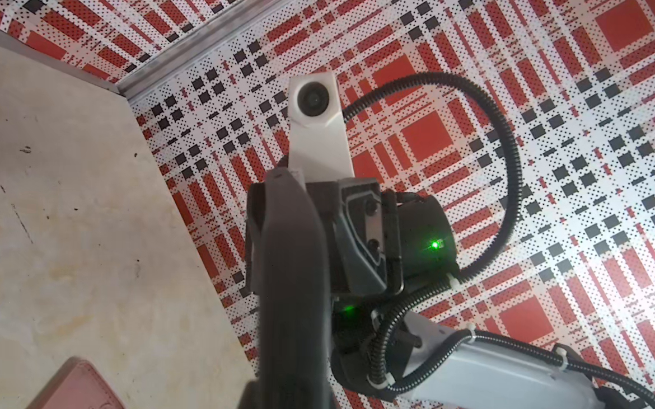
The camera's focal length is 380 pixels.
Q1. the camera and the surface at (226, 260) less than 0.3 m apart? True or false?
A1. false

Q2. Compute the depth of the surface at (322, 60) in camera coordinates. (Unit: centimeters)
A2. 72.7 cm

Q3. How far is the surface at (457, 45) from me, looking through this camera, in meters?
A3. 0.716 m

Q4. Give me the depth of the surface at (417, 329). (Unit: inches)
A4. 13.9 in

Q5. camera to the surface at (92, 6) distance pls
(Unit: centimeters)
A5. 52.1 cm

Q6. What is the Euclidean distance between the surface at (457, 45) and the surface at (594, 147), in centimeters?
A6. 28.9 cm

